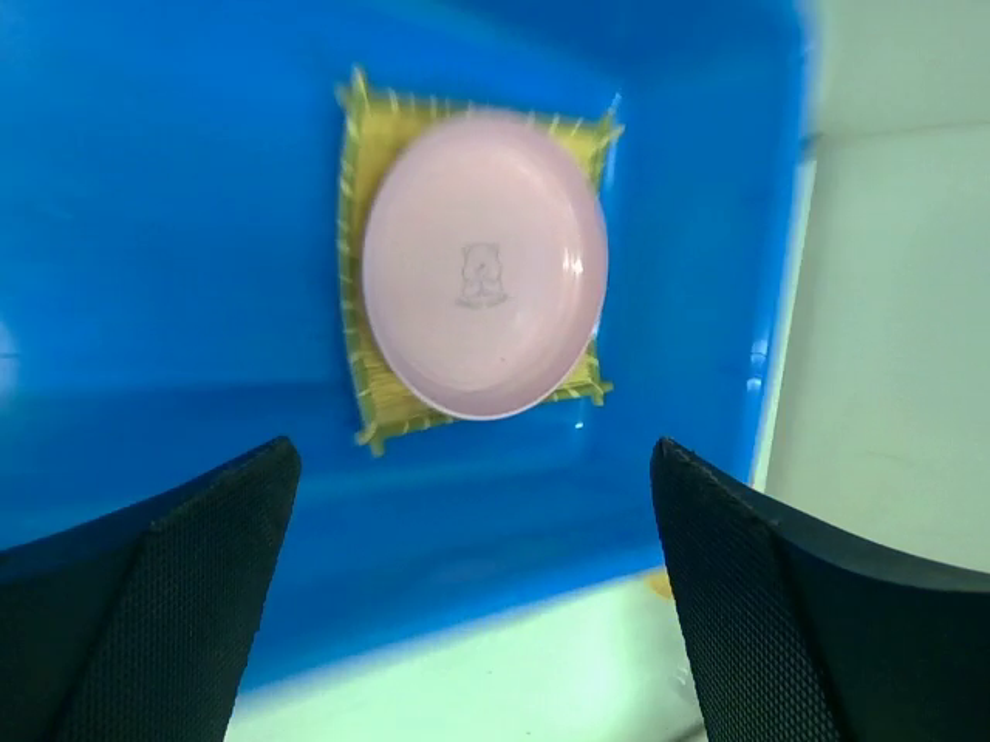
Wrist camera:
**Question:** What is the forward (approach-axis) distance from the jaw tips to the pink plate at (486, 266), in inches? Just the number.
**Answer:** 9.6

